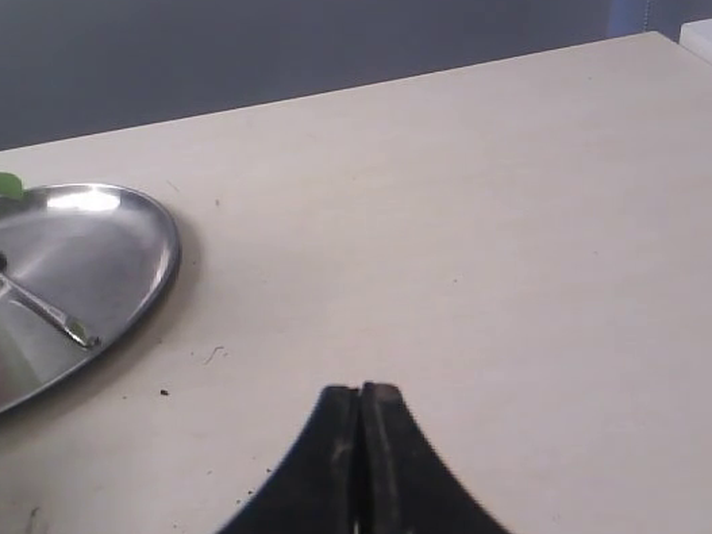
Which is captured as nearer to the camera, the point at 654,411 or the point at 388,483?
the point at 388,483

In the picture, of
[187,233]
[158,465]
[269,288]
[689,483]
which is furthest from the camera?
[187,233]

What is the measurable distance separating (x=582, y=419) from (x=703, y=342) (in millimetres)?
83

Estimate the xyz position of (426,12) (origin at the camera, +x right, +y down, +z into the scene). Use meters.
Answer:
(0.098, -0.354, 0.923)

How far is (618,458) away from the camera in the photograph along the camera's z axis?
0.29 metres

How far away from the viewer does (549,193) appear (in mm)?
468

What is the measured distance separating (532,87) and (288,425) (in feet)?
1.37

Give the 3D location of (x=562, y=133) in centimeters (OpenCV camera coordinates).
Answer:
(16.7, -10.8, 53.7)

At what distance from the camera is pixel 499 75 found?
2.114ft

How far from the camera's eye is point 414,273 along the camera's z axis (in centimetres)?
41.8

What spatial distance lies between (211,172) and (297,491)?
0.51 m

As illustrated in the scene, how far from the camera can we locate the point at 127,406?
1.187ft

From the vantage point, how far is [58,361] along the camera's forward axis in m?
0.40

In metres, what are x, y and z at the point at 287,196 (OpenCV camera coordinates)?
(-0.053, -0.054, 0.515)

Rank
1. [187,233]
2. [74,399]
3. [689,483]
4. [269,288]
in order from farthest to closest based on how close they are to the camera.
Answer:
[187,233] > [269,288] > [74,399] > [689,483]

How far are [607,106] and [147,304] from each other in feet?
1.33

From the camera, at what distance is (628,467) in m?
0.29

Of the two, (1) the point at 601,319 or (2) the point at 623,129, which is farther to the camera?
(2) the point at 623,129

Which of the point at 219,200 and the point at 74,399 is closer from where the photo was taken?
the point at 74,399

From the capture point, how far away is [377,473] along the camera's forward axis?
0.09 metres

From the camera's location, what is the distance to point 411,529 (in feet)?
0.24

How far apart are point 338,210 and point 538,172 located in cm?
15.1

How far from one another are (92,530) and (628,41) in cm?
63.4
